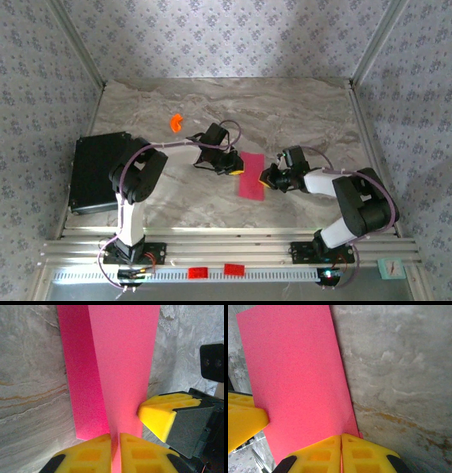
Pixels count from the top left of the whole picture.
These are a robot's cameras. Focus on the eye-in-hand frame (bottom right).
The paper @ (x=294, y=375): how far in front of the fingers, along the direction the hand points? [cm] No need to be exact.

Roughly 2 cm ahead of the tips.

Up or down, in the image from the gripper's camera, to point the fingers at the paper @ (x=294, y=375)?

It's up.

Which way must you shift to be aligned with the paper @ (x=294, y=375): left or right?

The paper @ (x=294, y=375)? left.

